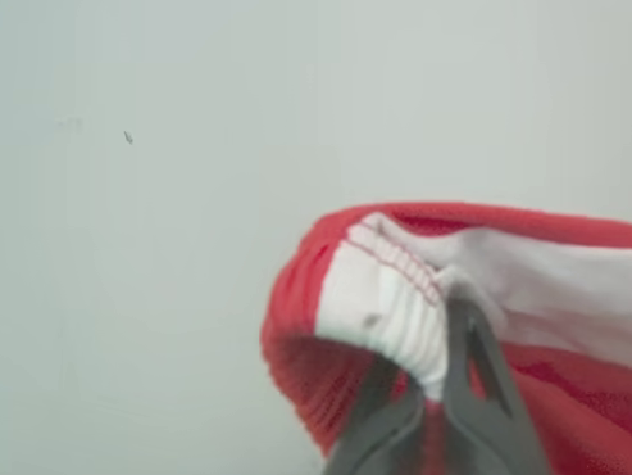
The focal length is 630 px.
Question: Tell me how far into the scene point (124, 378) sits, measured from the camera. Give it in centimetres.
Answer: 50.0cm

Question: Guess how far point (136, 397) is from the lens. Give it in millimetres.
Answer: 503mm

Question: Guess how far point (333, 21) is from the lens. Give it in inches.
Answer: 20.0in

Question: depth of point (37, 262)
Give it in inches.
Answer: 18.6in

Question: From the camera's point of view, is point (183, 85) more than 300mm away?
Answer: yes

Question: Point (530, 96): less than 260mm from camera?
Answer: no

